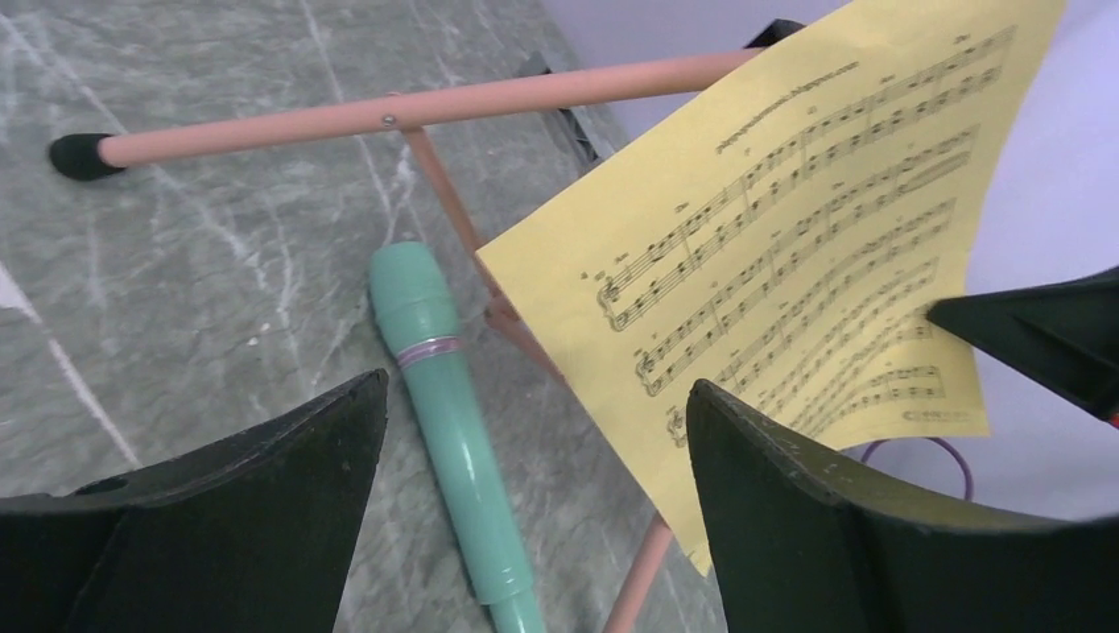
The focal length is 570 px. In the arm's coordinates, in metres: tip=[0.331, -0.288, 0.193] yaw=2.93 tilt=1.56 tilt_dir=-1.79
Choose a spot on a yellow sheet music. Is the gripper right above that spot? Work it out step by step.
Yellow sheet music: at (743, 257)
Spot straight below the gripper: (286, 540)
Error right in the picture ≈ 0.073 m
Error up in the picture ≈ 0.072 m
Picture right, in the arm's axes = (cos(yaw), sin(yaw)) = (cos(2.93), sin(2.93)) = (-0.978, 0.210)
Picture up, in the arm's axes = (-sin(yaw), cos(yaw)) = (-0.210, -0.978)
Move = error right × picture right + error up × picture up = 0.073 × (-0.978, 0.210) + 0.072 × (-0.210, -0.978) = (-0.087, -0.055) m
Goal = tip + move = (0.331, -0.288) + (-0.087, -0.055) = (0.244, -0.343) m
Length of the move = √((-0.087)² + (-0.055)²) = 0.103 m
Lined up (within 0.02 m)? 0.103 ≥ 0.02, so no
